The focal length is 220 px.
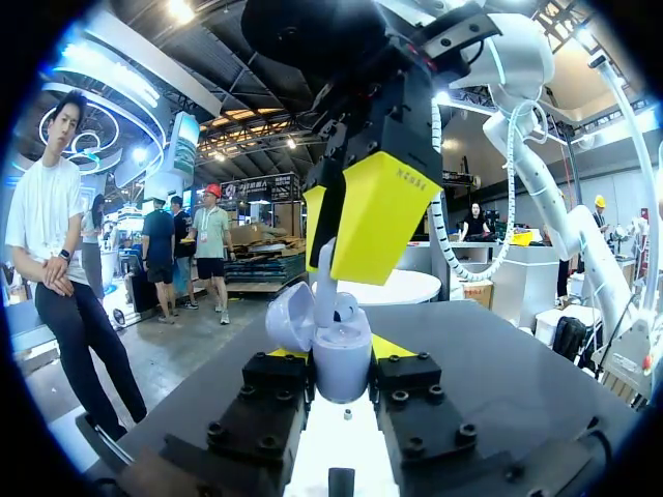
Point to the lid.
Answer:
(291,316)

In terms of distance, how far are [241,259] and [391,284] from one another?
2479mm

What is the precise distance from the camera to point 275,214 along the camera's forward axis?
16.170 feet

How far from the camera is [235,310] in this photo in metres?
2.345

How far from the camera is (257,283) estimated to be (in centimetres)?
283.3

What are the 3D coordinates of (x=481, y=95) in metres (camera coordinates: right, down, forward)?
(2.359, -2.662, 2.375)

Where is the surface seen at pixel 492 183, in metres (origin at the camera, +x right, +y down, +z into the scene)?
(3.114, -1.434, 3.544)

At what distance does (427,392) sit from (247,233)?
3339 millimetres

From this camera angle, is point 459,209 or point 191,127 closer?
point 191,127

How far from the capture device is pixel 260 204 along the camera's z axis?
481.0cm

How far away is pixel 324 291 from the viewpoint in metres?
0.090

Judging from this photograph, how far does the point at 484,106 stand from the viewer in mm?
2440

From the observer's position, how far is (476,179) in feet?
13.291

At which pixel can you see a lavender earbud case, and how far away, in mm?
(342,367), 82 mm

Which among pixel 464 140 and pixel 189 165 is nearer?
pixel 189 165

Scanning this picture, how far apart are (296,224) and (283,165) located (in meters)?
1.847

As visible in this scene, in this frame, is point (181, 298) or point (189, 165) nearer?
point (181, 298)

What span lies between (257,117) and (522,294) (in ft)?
19.998

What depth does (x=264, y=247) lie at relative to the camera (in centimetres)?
297.1
